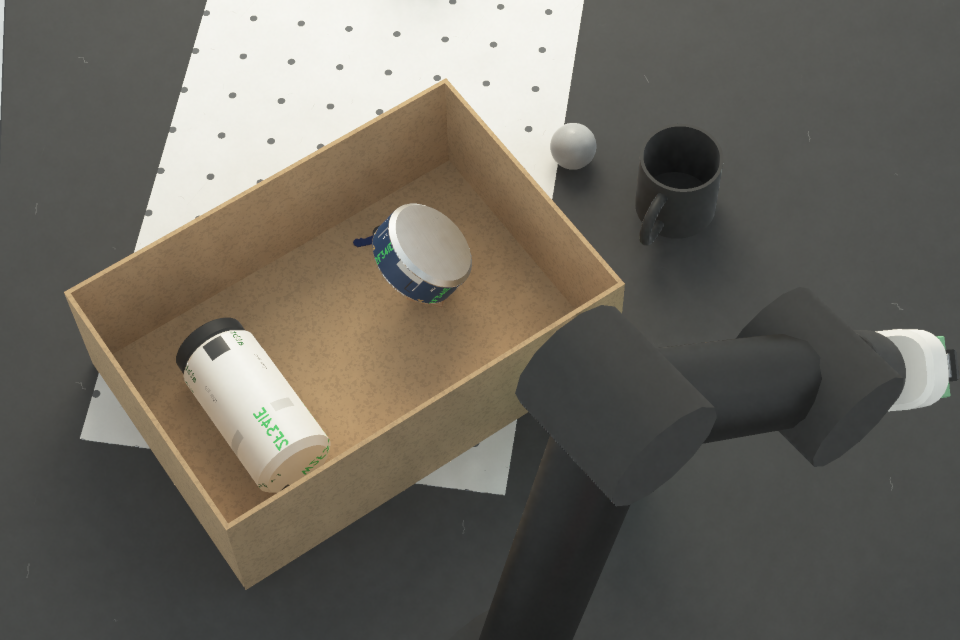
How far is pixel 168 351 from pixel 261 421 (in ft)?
0.520

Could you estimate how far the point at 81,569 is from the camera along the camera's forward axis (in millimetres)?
1528

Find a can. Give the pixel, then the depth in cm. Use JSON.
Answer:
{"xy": [421, 253], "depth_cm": 156.4}

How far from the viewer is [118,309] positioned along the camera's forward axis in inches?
62.22

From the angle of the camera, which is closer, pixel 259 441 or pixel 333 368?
pixel 259 441

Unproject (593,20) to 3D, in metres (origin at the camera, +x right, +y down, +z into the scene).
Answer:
(0.111, -0.293, 1.811)

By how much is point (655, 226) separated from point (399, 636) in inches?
17.26

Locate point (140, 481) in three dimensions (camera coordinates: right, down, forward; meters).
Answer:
(-0.287, 0.137, 1.567)

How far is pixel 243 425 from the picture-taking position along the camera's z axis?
1.517m

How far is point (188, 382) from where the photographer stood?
1562mm

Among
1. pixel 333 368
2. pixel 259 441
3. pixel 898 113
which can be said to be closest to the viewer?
pixel 259 441

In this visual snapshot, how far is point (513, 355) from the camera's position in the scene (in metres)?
1.490

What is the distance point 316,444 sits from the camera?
1.515 meters

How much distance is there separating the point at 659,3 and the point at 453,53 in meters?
0.211

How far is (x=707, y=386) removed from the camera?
42.25 inches

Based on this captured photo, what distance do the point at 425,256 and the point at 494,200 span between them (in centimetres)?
13.5

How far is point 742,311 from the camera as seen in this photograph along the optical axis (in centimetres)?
164.2

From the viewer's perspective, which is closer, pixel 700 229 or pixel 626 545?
pixel 626 545

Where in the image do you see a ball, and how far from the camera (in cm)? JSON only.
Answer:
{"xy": [573, 146], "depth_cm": 168.7}
